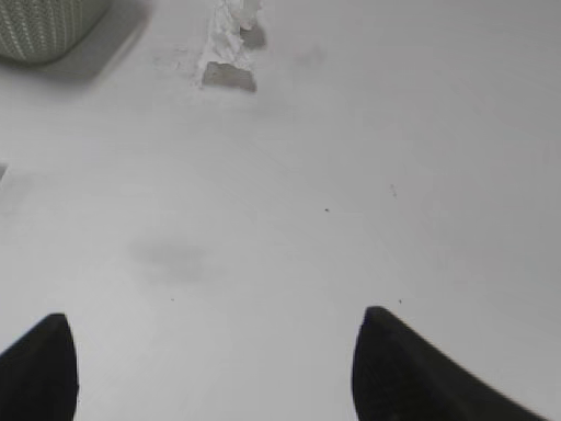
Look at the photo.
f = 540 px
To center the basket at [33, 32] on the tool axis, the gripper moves 13 centimeters left and 5 centimeters up.
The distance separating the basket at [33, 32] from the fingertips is 36 centimeters.
